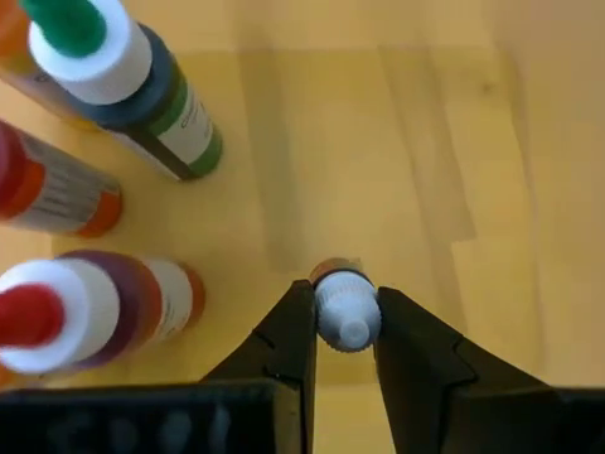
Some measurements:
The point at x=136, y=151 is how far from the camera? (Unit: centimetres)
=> approx. 16.0cm
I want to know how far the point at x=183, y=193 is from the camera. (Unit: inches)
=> approx. 7.9in
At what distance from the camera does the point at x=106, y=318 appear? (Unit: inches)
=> approx. 4.2in
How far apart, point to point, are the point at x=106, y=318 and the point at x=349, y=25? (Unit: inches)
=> approx. 7.1in
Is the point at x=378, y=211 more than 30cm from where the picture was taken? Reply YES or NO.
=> NO
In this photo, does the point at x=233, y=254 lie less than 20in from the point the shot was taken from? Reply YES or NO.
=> YES
